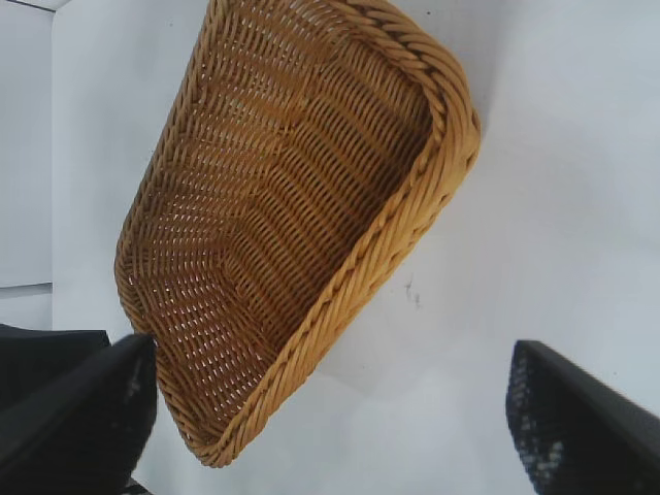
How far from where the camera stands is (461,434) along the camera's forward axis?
29.6cm

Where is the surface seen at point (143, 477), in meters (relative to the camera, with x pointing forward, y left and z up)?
(0.516, 0.183, -0.234)

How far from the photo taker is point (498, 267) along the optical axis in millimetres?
282

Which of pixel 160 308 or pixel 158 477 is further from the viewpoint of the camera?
pixel 158 477

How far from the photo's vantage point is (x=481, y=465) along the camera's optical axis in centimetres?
28.8

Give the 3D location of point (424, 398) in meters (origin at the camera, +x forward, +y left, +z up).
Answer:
(0.310, -0.053, -0.095)

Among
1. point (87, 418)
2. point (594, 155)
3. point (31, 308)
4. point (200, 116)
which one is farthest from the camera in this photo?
point (31, 308)

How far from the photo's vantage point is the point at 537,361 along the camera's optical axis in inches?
4.22

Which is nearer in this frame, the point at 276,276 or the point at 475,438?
the point at 475,438

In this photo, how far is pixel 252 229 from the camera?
0.398 metres

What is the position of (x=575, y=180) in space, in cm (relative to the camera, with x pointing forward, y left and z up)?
(25.7, -11.7, 2.6)

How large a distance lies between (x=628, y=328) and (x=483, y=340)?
0.232ft

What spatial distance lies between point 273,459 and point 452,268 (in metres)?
0.210

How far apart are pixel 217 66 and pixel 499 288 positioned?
8.48 inches

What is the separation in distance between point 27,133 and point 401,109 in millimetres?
516

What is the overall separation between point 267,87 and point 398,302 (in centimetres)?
16.6

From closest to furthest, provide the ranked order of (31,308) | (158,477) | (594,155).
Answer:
(594,155)
(158,477)
(31,308)

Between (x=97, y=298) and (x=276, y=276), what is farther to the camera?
(x=97, y=298)

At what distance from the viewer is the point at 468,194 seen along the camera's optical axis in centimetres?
29.2

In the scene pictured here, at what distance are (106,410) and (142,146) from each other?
0.454 metres

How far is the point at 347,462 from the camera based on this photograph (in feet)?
1.143

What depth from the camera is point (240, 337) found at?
0.386 metres

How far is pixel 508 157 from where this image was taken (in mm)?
278
